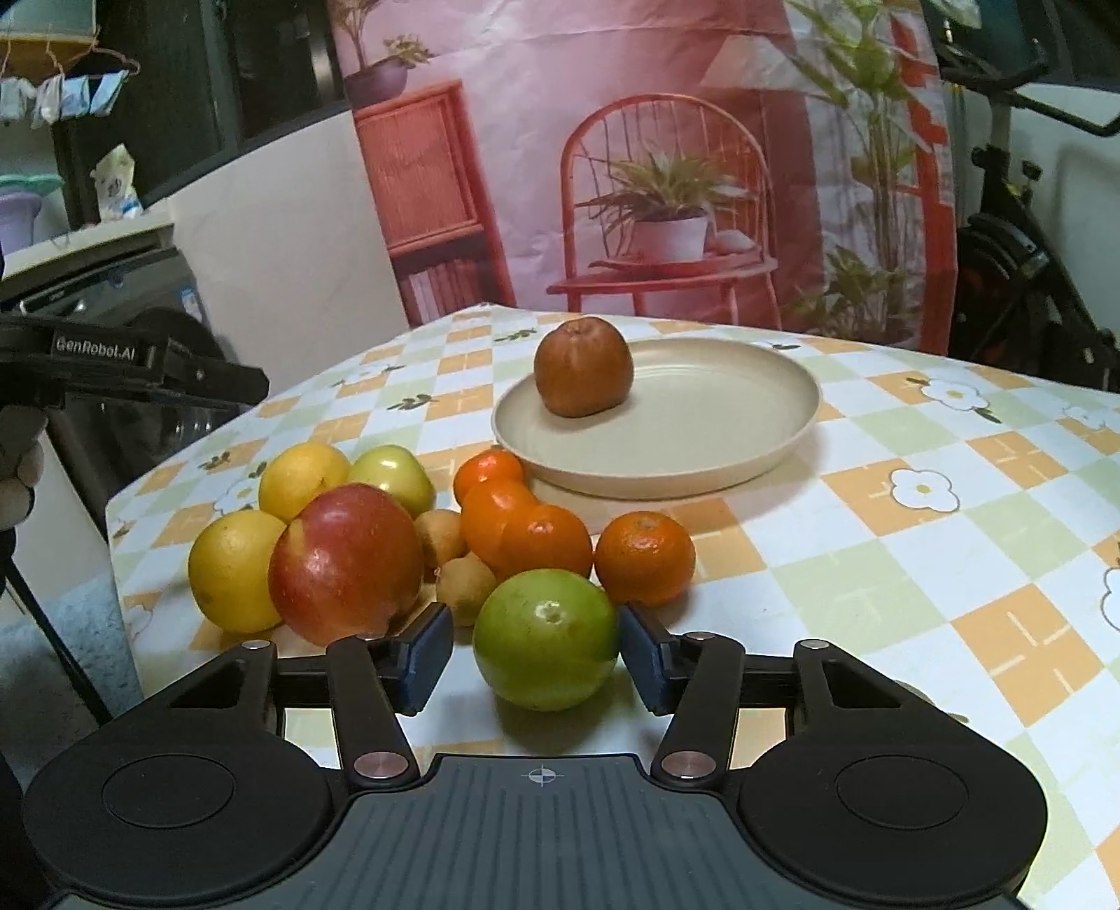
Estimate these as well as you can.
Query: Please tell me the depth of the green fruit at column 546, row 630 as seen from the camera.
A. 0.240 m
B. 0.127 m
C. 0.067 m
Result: B.
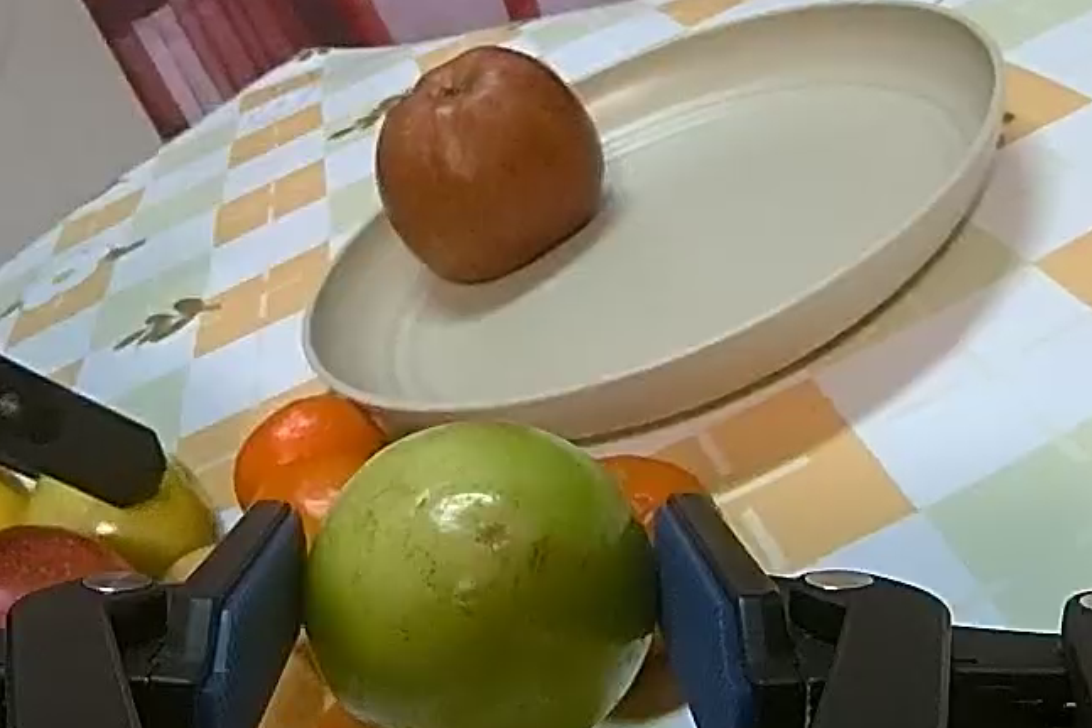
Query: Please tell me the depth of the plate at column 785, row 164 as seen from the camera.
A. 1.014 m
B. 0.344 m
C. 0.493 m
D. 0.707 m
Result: B.
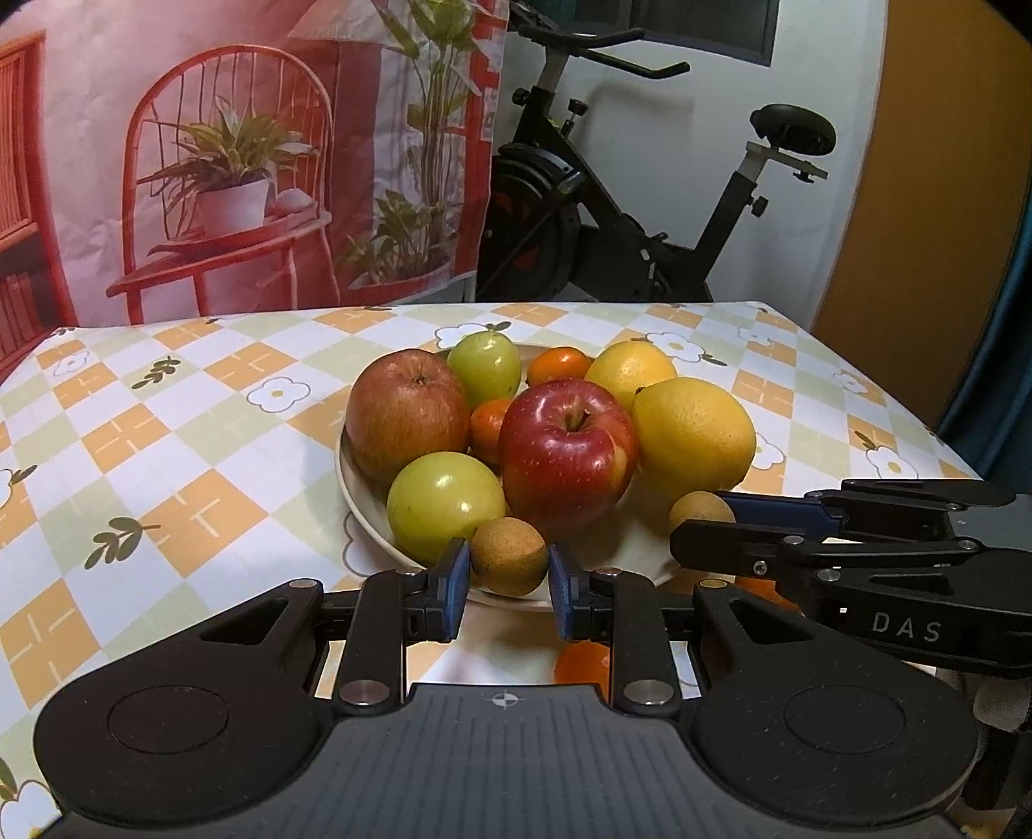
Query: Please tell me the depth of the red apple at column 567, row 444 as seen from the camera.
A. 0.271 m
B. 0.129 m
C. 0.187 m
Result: C.
